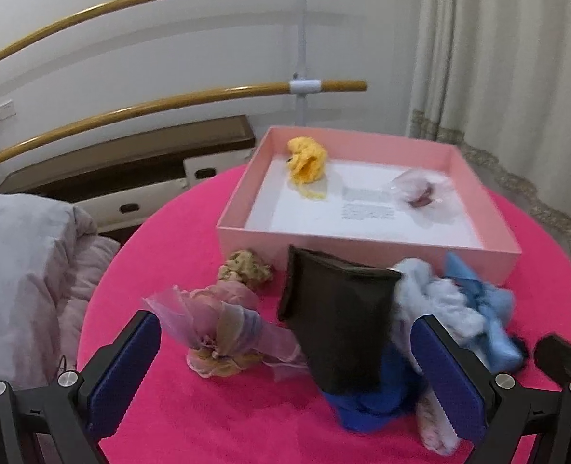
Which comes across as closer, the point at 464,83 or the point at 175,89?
the point at 464,83

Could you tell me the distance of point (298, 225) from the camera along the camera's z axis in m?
0.352

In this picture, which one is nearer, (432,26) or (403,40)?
(432,26)

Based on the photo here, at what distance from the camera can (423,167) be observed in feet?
1.541

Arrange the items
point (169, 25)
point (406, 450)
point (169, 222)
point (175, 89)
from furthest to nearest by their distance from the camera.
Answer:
point (175, 89) > point (169, 25) > point (169, 222) > point (406, 450)

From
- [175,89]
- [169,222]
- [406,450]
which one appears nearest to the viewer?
[406,450]

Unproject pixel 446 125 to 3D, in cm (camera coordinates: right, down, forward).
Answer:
(80.6, -53.2, 129.1)

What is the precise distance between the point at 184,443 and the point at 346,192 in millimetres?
350

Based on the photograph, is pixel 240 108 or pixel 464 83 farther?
pixel 240 108

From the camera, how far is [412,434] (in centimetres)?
17.1

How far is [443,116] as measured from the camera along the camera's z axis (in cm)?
127.9

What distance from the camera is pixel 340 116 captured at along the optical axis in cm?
165.3

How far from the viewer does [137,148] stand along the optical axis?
1.195 meters

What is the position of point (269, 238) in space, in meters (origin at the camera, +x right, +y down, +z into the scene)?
(-0.014, 0.006, 0.272)

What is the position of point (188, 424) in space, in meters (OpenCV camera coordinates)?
(-0.074, 0.147, 0.188)

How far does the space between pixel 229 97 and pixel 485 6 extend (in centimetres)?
116.9

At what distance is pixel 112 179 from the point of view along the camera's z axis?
1198 millimetres

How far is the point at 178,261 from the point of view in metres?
0.315

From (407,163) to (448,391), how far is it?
45.9 centimetres

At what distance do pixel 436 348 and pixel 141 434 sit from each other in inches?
8.71

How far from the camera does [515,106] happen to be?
840mm

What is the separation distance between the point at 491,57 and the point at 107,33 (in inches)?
67.33

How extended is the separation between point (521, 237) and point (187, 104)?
1.156 meters
